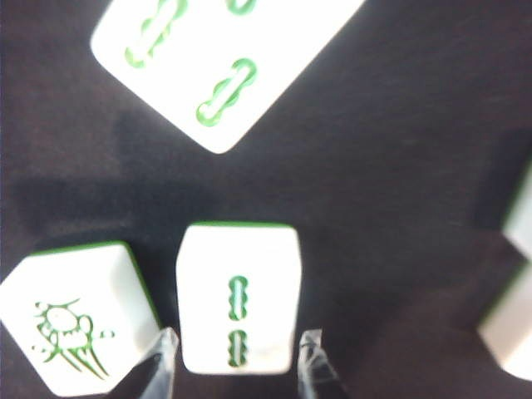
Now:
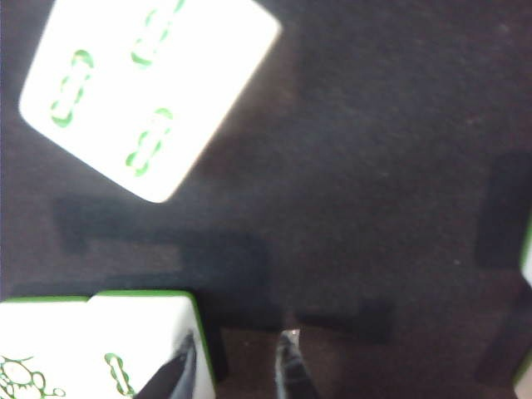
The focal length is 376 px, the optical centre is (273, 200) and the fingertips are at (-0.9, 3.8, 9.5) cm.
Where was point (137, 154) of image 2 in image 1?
[211, 103]
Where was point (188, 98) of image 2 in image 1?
[274, 51]
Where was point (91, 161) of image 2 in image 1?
[159, 107]
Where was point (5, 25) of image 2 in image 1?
out of view
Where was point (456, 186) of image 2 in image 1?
[469, 156]
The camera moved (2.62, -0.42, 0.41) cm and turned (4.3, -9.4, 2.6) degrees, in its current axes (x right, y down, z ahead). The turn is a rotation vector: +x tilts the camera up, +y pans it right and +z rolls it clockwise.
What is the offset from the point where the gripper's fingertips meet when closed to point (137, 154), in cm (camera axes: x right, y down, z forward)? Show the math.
In image 1: (211, 103)
Lens distortion: small
Corrected for the turn = (211, 103) rotated by (-4.3, 9.4, -2.6) degrees = (270, 135)
Shift in x = 270 - 137 = 133 px
Pixels from centre = 270 - 273 = -3 px
Depth = (focal length × move right - pixels from centre × move ahead) / shift = (376 × 2.62 - (-3) × 0.41) / 133 = (985.12 - (-1.23)) / 133 = 986.35 / 133 = 7.4 cm
Right of the camera = (x - centre x) × depth / focal length = (137 - 273) × 7.4 / 376 = -2.7 cm
Down from the camera = (y - centre y) × depth / focal length = (154 - 200) × 7.4 / 376 = -0.9 cm
Offset = (right, down, depth) - fingertips = (-2.7, -0.9, 7.4) - (-0.9, 3.8, 9.5) = (-1.8, -4.7, -2.1) cm
Between the fingers? no
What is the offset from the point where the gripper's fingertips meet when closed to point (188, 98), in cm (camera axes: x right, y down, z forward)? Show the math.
In image 1: (274, 51)
Lens distortion: small
Corrected for the turn = (274, 51) rotated by (-4.3, 9.4, -2.6) degrees = (329, 80)
Shift in x = 329 - 188 = 141 px
Pixels from centre = 329 - 273 = 56 px
Depth = (focal length × move right - pixels from centre × move ahead) / shift = (376 × 2.62 - 56 × 0.41) / 141 = (985.12 - 22.96) / 141 = 962.16 / 141 = 6.8 cm
Right of the camera = (x - centre x) × depth / focal length = (188 - 273) × 6.8 / 376 = -1.5 cm
Down from the camera = (y - centre y) × depth / focal length = (98 - 200) × 6.8 / 376 = -1.8 cm
Offset = (right, down, depth) - fingertips = (-1.5, -1.8, 6.8) - (-0.9, 3.8, 9.5) = (-0.6, -5.6, -2.7) cm
Between the fingers? no
